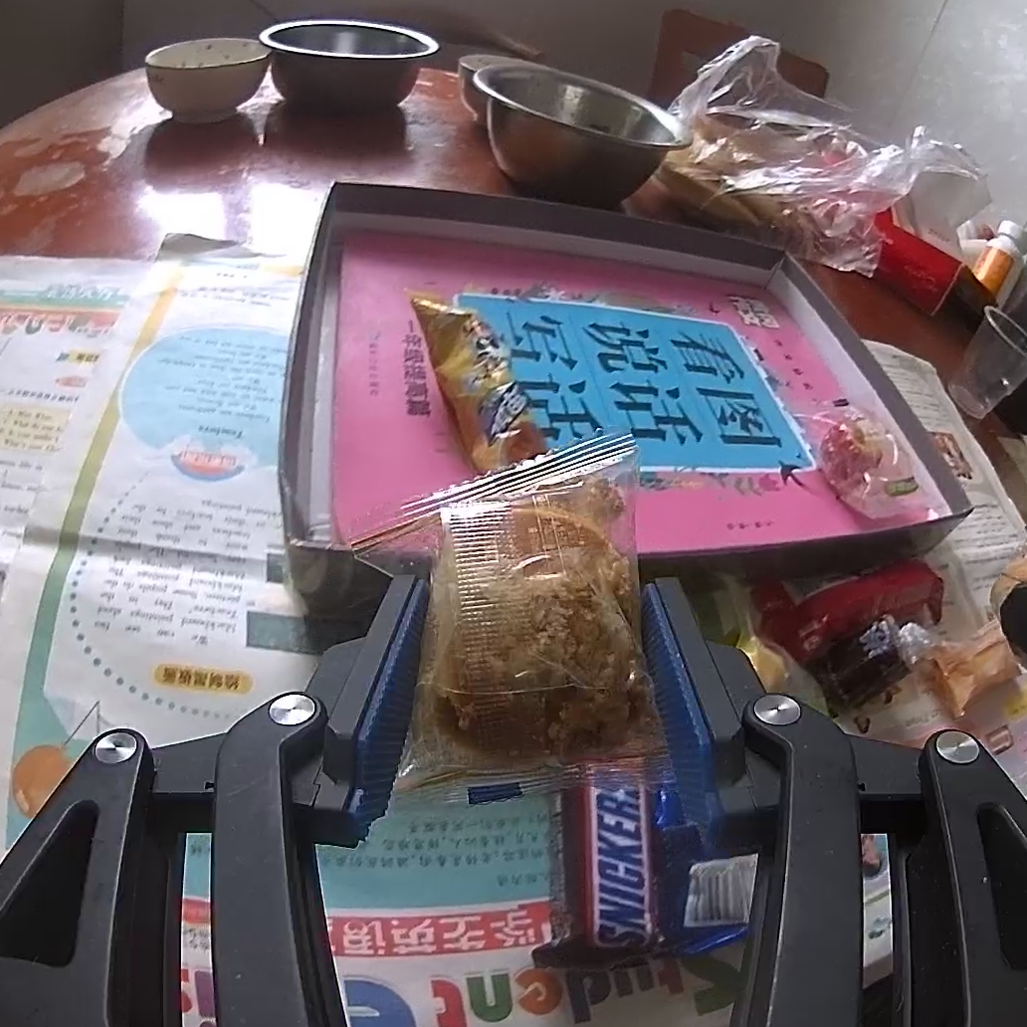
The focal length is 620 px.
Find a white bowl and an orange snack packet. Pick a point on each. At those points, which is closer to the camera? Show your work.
White bowl: at (206, 71), depth: about 35.7 cm
Orange snack packet: at (479, 378), depth: about 22.1 cm
Depths: 22.1 < 35.7
Closer: orange snack packet
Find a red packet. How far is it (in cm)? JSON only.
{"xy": [853, 607], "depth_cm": 21.0}
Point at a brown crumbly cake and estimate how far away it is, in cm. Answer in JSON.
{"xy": [535, 629], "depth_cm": 9.8}
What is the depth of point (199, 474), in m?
0.199
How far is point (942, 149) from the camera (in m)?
0.321
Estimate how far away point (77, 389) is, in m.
0.208
